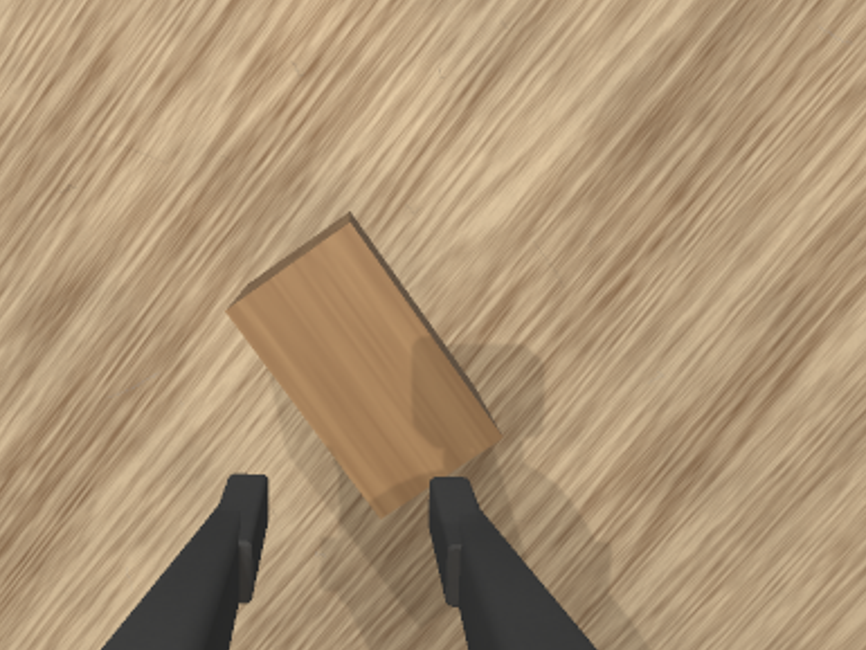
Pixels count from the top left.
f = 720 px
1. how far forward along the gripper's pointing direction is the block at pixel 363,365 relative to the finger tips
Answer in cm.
6.2 cm or so.
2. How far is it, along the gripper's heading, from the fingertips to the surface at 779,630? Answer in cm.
10.4 cm or so.
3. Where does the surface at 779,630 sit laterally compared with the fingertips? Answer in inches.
From here, 5.9 in to the right.
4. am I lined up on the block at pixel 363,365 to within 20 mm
yes
